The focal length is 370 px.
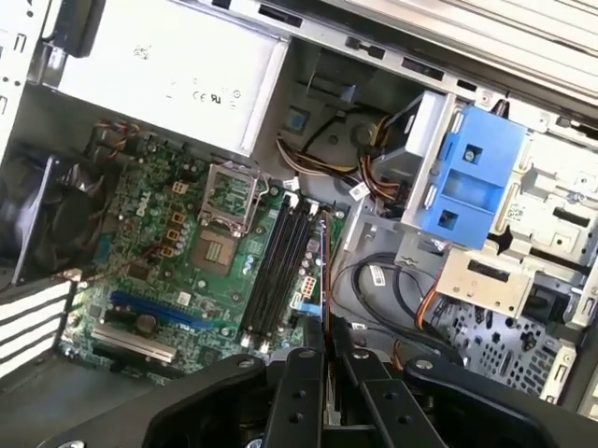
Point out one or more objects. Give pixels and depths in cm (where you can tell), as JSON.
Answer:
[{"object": "ram", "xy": [324, 274]}, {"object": "blue drive caddy", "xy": [467, 178], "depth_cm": 23.2}]

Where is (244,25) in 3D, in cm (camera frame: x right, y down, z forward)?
(-3.5, -12.7, 22.8)

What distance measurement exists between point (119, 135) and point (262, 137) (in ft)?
0.499

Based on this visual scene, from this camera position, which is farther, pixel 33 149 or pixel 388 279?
pixel 388 279

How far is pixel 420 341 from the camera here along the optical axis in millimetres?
372

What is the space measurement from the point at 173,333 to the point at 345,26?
330 millimetres

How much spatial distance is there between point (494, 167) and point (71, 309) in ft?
1.357

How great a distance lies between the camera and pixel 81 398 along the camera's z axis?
1.122ft

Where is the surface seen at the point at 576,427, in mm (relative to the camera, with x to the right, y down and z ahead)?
(58, 42, 77)

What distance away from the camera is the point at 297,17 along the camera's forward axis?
0.220 m

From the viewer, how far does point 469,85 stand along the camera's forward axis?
0.742 ft

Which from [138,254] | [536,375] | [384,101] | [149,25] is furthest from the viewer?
[138,254]

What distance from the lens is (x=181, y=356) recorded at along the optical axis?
0.392 metres

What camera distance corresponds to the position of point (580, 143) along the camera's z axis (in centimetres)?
23.4

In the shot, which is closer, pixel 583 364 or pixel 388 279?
pixel 583 364

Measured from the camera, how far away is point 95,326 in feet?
1.245

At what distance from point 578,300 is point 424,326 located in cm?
16.3

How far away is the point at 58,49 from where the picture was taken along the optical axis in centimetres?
22.4
